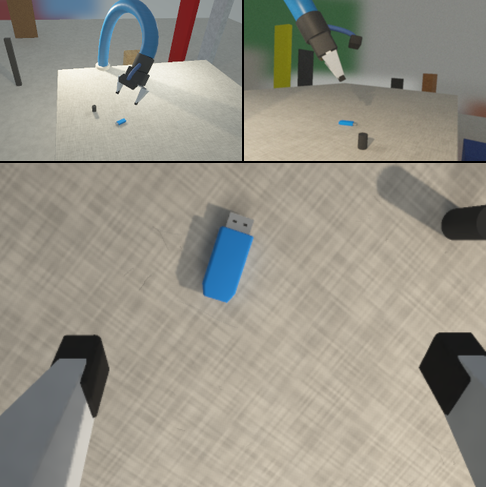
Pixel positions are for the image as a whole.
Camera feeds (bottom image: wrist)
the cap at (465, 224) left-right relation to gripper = Right
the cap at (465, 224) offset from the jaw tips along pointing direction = 116 mm
